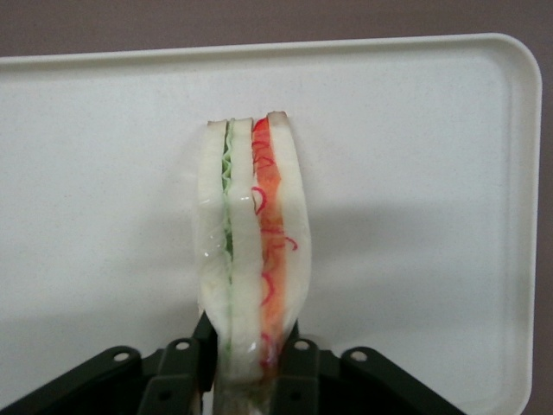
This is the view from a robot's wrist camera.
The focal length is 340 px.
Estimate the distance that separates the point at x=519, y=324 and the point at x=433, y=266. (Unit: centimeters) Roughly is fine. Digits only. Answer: 8
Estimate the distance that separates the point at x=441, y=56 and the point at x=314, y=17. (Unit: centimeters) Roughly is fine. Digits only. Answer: 8
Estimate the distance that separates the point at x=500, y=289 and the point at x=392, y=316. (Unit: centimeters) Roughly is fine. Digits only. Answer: 8
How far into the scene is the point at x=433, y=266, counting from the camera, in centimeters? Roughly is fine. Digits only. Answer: 22
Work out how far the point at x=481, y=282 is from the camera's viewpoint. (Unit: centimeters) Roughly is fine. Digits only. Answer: 23
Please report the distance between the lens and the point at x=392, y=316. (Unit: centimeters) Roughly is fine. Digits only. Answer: 22
